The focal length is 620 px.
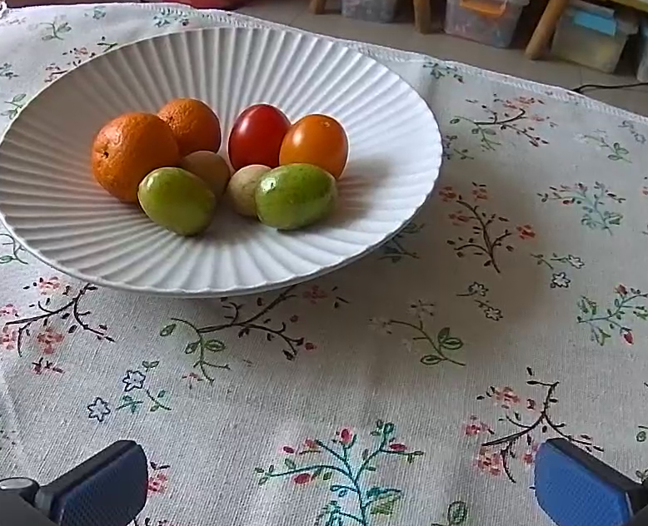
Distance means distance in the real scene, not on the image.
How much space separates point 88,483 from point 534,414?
17.9 cm

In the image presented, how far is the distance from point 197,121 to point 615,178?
24.3 cm

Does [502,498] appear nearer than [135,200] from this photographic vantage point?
Yes

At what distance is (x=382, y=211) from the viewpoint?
0.253 meters

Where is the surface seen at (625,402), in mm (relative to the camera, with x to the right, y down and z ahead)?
(126, 57, 233)

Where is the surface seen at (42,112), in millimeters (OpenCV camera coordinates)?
(-144, -79, 290)

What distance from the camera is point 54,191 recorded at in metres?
0.262

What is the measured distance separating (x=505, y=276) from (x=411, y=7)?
1059 mm

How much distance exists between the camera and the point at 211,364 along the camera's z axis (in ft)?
0.766

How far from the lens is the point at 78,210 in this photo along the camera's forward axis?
0.260 metres

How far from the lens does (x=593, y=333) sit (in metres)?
0.259

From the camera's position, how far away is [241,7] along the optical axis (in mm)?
1219

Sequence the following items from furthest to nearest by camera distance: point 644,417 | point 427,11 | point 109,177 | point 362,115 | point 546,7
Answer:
point 427,11, point 546,7, point 362,115, point 109,177, point 644,417

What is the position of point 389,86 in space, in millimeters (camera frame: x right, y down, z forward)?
(34, -93, 315)

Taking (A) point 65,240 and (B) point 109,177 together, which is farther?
(B) point 109,177

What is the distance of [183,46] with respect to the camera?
0.341 m

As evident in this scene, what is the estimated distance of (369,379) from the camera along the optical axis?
233 mm

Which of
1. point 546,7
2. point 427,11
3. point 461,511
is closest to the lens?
point 461,511

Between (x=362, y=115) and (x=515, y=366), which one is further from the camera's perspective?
(x=362, y=115)

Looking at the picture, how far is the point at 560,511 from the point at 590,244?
0.709ft

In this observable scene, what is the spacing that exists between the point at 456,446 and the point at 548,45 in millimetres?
1125

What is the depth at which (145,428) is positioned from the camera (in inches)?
8.50

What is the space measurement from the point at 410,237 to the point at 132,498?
0.203 meters
